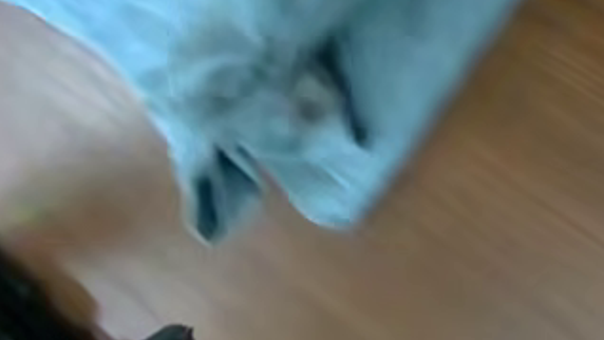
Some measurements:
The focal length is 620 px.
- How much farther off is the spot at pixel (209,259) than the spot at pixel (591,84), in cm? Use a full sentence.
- Behind the spot at pixel (591,84), at a greater camera distance, sits the spot at pixel (209,259), by 13.4 cm.
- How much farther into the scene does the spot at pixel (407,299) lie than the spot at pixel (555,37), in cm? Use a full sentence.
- The camera's distance to the spot at pixel (407,299) is greater than its distance to the spot at pixel (555,37) by 7.0 cm.
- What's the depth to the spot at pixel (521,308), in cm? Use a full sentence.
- The spot at pixel (521,308) has a depth from the camera of 24.0 cm.
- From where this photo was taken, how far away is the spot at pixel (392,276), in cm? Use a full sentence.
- From the viewpoint of this photo, the spot at pixel (392,276) is 27.1 cm away.
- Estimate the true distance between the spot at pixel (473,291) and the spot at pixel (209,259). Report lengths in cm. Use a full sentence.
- In the real scene, the spot at pixel (473,291) and the spot at pixel (209,259) are separated by 14.3 cm, point to point.
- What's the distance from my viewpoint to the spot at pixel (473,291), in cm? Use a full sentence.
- The distance between the lens and the spot at pixel (473,291) is 25.0 cm.
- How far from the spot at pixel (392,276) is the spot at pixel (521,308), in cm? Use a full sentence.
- The spot at pixel (392,276) lies at a distance from the spot at pixel (521,308) of about 5.8 cm.
